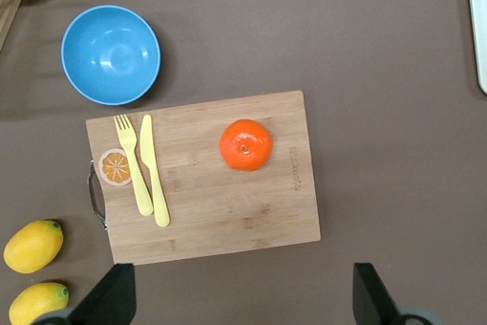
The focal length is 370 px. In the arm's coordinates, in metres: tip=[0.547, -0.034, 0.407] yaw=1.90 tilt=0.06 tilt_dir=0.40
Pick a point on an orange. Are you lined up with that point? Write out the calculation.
Orange: at (244, 145)
Going straight down, the gripper lands at: (259, 138)
Error right in the image ≈ -0.021 m
Error up in the image ≈ -0.009 m
Image right, in the arm's axes = (cos(yaw), sin(yaw)) = (cos(1.90), sin(1.90)) = (-0.323, 0.946)
Image up, in the arm's axes = (-sin(yaw), cos(yaw)) = (-0.946, -0.323)
Move = error right × image right + error up × image up = -0.021 × (-0.323, 0.946) + (-0.009) × (-0.946, -0.323) = (0.015, -0.017) m
Goal = tip + move = (0.547, -0.034) + (0.015, -0.017) = (0.562, -0.051) m
Length of the move = √(0.015² + (-0.017)²) = 0.023 m
Lined up (within 0.02 m)? 0.023 ≥ 0.02, so no
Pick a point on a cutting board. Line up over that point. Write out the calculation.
Cutting board: at (225, 210)
Going straight down, the gripper lands at: (259, 138)
Error right in the image ≈ -0.057 m
Error up in the image ≈ -0.121 m
Image right, in the arm's axes = (cos(yaw), sin(yaw)) = (cos(1.90), sin(1.90)) = (-0.323, 0.946)
Image up, in the arm's axes = (-sin(yaw), cos(yaw)) = (-0.946, -0.323)
Move = error right × image right + error up × image up = -0.057 × (-0.323, 0.946) + (-0.121) × (-0.946, -0.323) = (0.133, -0.015) m
Goal = tip + move = (0.547, -0.034) + (0.133, -0.015) = (0.680, -0.049) m
Length of the move = √(0.133² + (-0.015)²) = 0.134 m
Lined up already (within 0.02 m)? 0.134 ≥ 0.02, so no
